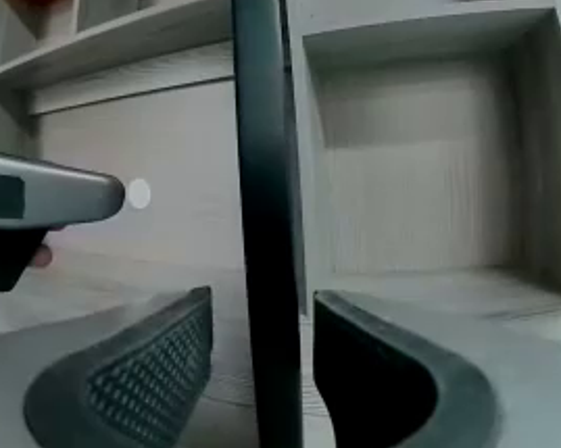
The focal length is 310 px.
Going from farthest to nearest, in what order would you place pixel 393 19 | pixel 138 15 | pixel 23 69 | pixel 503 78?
pixel 23 69, pixel 503 78, pixel 138 15, pixel 393 19

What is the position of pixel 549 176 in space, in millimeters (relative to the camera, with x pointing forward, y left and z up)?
(286, -290, 34)

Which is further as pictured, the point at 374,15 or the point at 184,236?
the point at 184,236

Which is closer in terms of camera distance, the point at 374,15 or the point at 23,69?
the point at 374,15

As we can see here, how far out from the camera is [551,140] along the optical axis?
0.885ft

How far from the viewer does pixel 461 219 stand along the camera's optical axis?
0.381 m

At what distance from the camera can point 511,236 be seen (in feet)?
1.213

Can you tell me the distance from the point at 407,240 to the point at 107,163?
494mm

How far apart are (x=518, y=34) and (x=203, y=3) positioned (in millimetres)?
358

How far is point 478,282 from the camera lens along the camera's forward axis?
346 millimetres

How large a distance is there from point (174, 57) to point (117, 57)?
94 millimetres

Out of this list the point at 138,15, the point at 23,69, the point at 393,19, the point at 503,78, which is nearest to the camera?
the point at 393,19

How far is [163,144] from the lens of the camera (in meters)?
0.467

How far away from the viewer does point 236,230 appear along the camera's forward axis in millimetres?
461

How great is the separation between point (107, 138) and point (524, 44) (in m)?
0.633

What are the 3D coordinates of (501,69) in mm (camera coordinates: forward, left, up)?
(327, -289, 179)

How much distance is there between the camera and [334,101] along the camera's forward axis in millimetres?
387

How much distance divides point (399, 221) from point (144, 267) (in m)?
0.379

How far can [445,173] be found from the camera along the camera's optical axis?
1.230 ft

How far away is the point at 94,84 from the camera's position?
1.532 feet

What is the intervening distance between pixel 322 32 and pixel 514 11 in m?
0.187

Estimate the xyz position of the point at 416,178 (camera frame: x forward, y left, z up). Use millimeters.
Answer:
(385, -172, 52)

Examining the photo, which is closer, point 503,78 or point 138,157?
point 503,78
